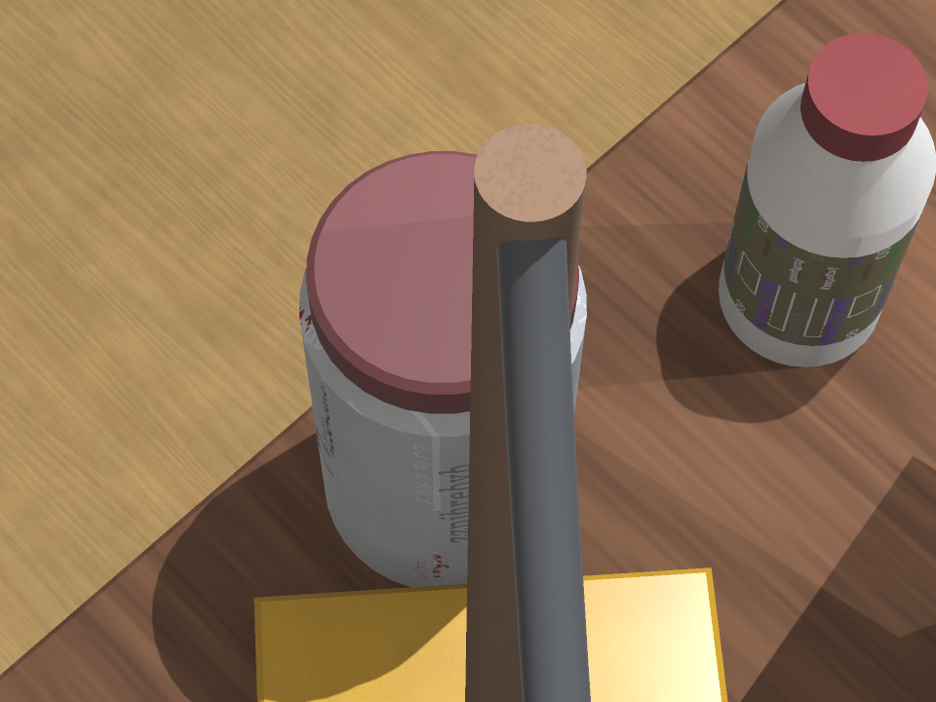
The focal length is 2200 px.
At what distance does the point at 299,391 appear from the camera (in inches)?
56.54

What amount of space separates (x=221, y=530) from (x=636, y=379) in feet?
0.421

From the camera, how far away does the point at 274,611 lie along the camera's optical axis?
0.599 meters

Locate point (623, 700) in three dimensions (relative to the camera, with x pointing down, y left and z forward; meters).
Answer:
(0.094, -0.042, 0.589)

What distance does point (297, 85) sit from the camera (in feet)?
5.032

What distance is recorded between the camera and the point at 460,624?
0.598m

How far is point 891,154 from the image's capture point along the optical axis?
55.6 centimetres

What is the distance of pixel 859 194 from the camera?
56.4cm

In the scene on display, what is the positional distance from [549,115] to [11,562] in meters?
0.476

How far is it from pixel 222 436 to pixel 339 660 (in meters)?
0.839

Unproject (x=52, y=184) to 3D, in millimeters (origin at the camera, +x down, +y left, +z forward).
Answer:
(-114, 284, 1500)

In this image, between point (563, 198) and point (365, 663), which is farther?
point (365, 663)

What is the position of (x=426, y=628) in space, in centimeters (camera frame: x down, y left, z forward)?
(7.5, 1.1, 59.7)

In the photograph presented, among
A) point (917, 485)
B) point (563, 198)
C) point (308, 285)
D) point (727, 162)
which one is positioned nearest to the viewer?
point (563, 198)

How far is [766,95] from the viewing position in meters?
0.686

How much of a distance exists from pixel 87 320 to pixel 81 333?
0.010 m

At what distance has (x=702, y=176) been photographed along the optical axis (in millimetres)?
673

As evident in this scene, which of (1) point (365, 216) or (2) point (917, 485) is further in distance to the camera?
(2) point (917, 485)

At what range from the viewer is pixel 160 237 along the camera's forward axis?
1.483 m

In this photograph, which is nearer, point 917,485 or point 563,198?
point 563,198

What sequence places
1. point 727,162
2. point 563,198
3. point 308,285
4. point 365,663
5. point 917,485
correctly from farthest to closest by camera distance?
1. point 727,162
2. point 917,485
3. point 365,663
4. point 308,285
5. point 563,198

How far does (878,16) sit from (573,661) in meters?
0.420

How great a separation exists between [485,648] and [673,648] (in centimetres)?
10.9
